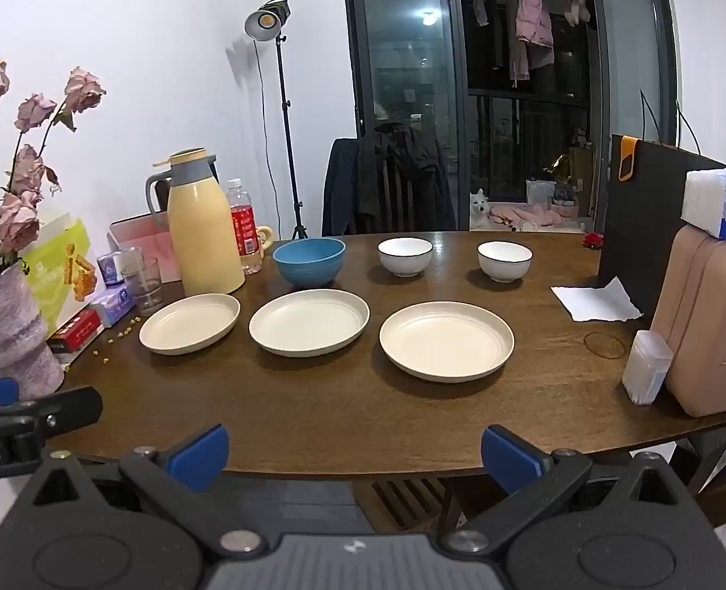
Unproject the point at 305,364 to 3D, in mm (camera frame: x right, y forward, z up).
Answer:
(-84, 557, -101)

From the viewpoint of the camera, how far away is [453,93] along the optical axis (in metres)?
2.78

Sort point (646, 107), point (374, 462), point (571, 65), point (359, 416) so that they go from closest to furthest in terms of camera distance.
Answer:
point (374, 462) < point (359, 416) < point (646, 107) < point (571, 65)

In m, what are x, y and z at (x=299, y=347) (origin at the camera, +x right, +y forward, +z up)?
(-0.099, 0.597, -0.081)

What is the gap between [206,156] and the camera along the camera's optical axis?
741 mm

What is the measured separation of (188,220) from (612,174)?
0.88 meters

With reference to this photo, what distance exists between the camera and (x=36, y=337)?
469 millimetres

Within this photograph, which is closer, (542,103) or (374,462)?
(374,462)

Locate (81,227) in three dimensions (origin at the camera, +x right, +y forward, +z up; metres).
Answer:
(-0.599, 0.666, 0.162)

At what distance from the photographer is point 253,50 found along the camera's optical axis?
2054mm

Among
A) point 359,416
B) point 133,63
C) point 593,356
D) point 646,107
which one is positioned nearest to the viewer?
point 359,416

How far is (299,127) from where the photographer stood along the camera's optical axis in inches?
96.39

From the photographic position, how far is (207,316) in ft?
2.31

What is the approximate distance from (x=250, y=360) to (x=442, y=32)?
3.11 m

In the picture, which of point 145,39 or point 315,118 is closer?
point 145,39

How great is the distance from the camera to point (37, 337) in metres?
0.47

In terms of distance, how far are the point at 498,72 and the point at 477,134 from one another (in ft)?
2.35

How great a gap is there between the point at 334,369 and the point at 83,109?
1.949ft

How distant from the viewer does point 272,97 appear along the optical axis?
2226 millimetres

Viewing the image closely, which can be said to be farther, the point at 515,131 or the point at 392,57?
the point at 515,131

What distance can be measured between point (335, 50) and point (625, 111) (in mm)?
2177

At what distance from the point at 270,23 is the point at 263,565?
244.6cm

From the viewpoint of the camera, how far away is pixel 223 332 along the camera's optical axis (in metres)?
0.62
